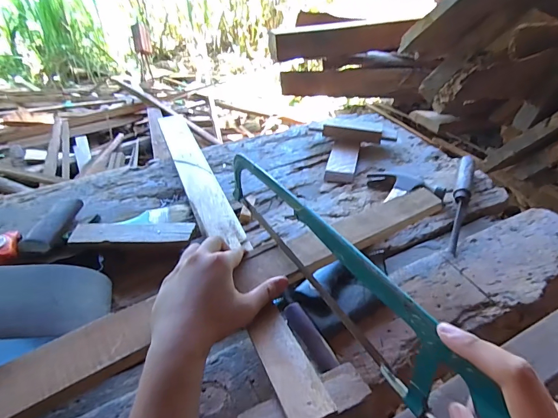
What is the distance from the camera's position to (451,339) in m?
0.219

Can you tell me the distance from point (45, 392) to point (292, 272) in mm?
265

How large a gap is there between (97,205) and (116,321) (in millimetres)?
316

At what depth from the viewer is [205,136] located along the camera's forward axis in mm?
1653

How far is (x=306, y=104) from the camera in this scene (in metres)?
2.551

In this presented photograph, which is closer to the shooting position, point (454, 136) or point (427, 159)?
point (427, 159)

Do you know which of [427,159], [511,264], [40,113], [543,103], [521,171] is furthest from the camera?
[40,113]

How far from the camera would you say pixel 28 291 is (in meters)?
0.409

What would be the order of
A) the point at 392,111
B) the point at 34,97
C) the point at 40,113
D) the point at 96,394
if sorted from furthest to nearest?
1. the point at 392,111
2. the point at 34,97
3. the point at 40,113
4. the point at 96,394

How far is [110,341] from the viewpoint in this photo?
359 mm

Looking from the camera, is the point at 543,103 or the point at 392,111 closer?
the point at 543,103

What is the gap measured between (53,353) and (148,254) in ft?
0.738

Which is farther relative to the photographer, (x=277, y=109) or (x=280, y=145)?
(x=277, y=109)

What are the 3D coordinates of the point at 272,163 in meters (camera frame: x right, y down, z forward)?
(-0.013, -0.093, 0.723)

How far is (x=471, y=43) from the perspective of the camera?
1136 millimetres

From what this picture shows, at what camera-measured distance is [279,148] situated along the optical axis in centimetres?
76.9

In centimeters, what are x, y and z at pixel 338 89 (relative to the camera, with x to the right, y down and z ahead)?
(28.1, -56.8, 166.4)

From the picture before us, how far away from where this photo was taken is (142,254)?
561 millimetres

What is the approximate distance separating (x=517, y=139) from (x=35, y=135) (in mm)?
1978

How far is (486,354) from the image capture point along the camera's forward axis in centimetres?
20.1

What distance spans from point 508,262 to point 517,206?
1291 millimetres

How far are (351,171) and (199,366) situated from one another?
1.547 ft

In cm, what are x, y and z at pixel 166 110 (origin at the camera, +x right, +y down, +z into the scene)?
(-53.8, -46.8, 167.3)
